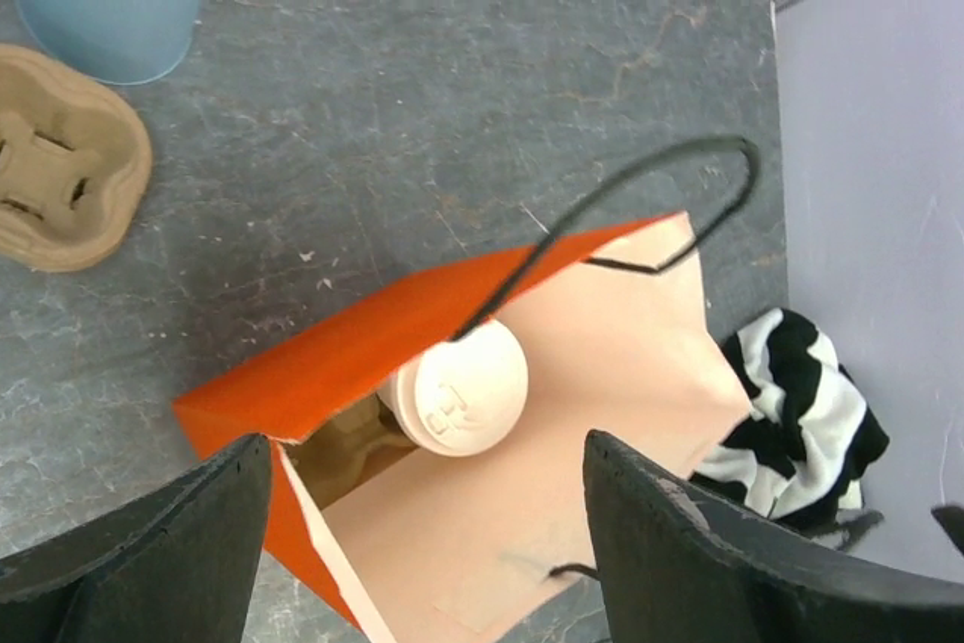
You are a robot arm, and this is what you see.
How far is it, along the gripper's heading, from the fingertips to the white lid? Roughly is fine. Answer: 154 mm more.
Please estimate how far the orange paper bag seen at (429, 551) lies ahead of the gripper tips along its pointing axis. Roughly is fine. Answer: About 58 mm.
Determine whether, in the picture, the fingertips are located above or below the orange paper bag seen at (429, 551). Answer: The fingertips appear above the orange paper bag seen at (429, 551) in the picture.
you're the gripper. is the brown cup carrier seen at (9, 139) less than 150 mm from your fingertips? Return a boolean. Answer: false
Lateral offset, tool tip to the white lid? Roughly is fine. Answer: Roughly 17 mm to the right.
